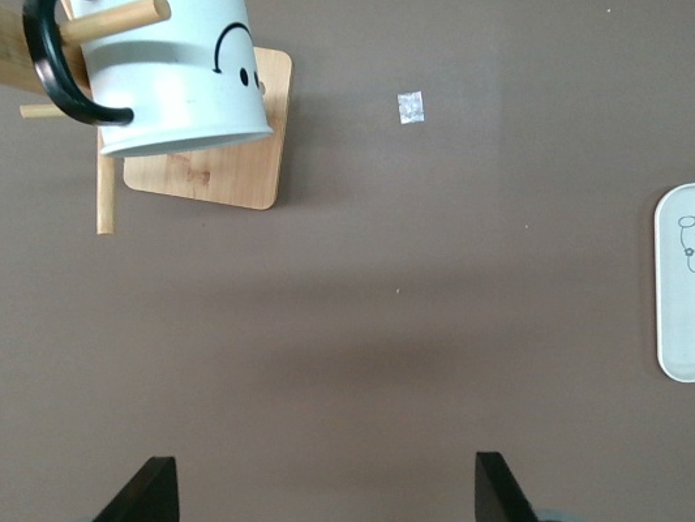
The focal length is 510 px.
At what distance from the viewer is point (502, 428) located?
1.863 feet

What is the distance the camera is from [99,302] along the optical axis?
0.567m

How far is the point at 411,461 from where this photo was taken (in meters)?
0.579

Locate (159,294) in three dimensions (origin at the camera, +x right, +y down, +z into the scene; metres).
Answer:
(-0.207, 0.037, 0.563)

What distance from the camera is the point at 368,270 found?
0.548 metres

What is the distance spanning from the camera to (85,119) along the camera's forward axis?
0.235 m

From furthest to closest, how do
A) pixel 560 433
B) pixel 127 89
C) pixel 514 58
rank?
1. pixel 560 433
2. pixel 514 58
3. pixel 127 89

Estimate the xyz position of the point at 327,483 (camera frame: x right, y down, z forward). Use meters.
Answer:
(-0.023, 0.262, 0.588)

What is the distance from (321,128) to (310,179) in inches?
2.09

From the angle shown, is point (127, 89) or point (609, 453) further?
point (609, 453)

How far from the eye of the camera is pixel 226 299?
560 mm

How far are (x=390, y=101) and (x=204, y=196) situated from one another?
0.218 m

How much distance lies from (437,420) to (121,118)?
1.514 ft

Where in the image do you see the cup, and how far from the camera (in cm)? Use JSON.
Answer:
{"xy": [168, 61], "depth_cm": 24.5}

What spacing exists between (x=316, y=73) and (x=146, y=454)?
0.472 meters

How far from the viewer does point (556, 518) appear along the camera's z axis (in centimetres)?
58.3

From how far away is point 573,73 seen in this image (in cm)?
50.7

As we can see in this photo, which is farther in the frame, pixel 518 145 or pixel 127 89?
pixel 518 145
